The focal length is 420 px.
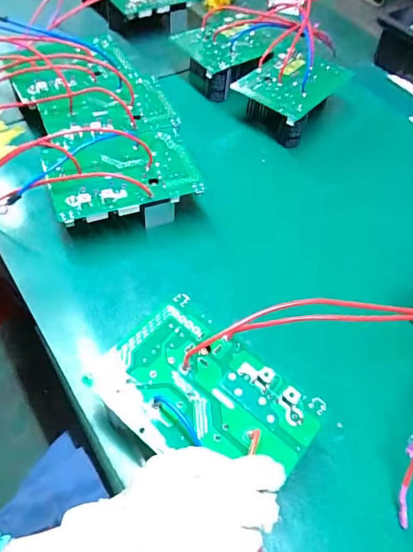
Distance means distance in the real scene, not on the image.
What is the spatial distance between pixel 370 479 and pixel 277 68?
538mm

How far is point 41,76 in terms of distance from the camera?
0.54 metres

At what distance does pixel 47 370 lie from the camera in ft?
3.67

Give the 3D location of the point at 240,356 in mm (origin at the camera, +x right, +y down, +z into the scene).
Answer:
(28, 65, 337)

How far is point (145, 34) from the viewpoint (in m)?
0.74

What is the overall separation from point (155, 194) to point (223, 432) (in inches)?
10.02

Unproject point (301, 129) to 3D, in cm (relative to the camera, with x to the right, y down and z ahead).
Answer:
(13.0, -20.1, 57.3)

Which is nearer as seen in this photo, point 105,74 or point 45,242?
point 45,242

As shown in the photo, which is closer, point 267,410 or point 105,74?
point 267,410

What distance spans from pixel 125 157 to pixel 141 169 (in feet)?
0.10

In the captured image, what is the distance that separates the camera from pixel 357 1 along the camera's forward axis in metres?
0.81

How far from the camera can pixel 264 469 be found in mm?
268

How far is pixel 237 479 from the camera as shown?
0.865 feet

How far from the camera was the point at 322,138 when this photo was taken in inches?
23.58

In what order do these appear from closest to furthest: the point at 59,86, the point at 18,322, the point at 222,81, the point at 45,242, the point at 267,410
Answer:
the point at 267,410
the point at 45,242
the point at 59,86
the point at 222,81
the point at 18,322

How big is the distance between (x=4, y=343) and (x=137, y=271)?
77.0 centimetres

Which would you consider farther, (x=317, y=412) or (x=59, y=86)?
(x=59, y=86)

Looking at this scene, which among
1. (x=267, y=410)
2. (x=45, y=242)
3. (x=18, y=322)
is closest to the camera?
(x=267, y=410)

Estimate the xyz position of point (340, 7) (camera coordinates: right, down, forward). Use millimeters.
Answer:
(259, -520, 811)

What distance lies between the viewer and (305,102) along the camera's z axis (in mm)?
557

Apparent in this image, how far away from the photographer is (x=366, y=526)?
0.33m

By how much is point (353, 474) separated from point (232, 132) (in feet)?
1.50

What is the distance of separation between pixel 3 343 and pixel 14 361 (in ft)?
0.18
